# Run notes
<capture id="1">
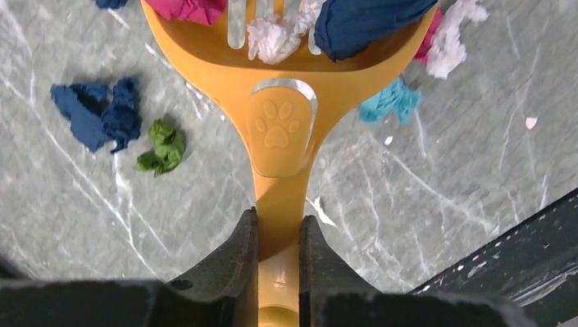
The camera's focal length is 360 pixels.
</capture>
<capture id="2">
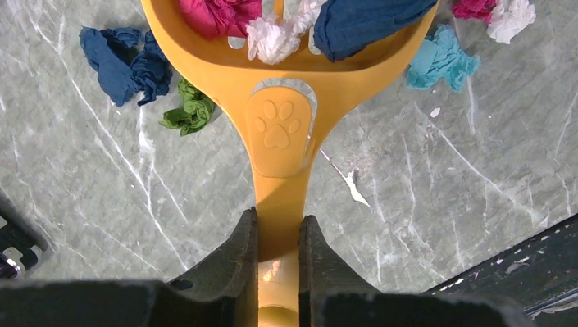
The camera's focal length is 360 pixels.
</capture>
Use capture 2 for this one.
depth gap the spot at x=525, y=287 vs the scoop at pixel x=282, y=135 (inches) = 7
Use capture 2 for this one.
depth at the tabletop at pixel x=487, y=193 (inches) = 11
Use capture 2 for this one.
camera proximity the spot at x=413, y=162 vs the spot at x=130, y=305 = spot at x=130, y=305
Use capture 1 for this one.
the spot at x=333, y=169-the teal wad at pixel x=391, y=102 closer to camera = teal wad at pixel x=391, y=102
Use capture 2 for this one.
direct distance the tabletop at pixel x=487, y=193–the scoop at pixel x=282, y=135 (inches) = 9
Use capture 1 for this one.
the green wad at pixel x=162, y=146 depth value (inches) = 11
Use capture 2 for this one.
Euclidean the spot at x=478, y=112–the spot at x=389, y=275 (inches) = 6
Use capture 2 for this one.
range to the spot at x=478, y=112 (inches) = 10
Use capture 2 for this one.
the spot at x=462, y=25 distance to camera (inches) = 9
